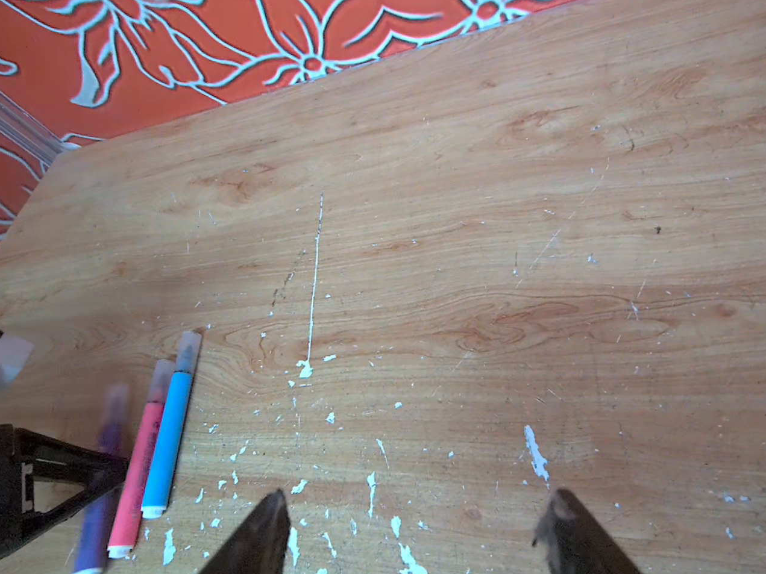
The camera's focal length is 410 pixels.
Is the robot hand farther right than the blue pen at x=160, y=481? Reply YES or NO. YES
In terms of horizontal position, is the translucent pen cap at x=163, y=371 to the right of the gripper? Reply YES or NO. NO
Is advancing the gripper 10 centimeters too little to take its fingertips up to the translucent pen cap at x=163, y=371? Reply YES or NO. YES
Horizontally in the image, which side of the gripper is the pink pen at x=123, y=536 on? left
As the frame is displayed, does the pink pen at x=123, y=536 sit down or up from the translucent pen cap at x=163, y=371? down
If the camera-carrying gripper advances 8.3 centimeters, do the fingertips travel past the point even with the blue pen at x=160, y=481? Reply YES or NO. NO
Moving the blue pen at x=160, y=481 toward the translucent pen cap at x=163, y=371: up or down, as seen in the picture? up
